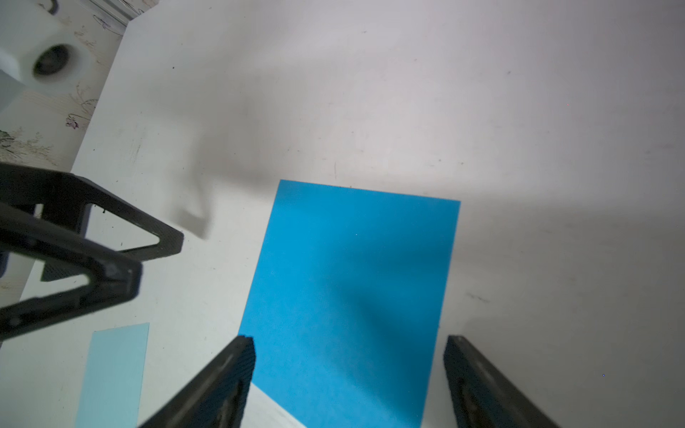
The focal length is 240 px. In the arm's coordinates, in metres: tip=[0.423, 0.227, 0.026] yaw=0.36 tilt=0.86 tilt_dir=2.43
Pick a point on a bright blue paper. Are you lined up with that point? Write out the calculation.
Bright blue paper: pixel (341, 318)
Where the gripper would land if it went straight down: (371, 338)
Gap right in the picture ~ -0.016 m
Gap up in the picture ~ 0.007 m
Picture right, in the arm's axes = (cos(yaw), sin(yaw)) = (cos(0.36), sin(0.36)) = (0.936, 0.352)
Picture up, in the arm's axes = (-sin(yaw), cos(yaw)) = (-0.352, 0.936)
Move = gap right * picture right + gap up * picture up = -0.016 * (0.936, 0.352) + 0.007 * (-0.352, 0.936) = (-0.017, 0.001) m
Goal = tip + move = (0.423, 0.227) + (-0.017, 0.001) = (0.406, 0.228) m
Distance to move = sqrt((-0.017)**2 + 0.001**2) = 0.017 m
Lined up (within 0.02 m)? 0.017 < 0.02, so yes
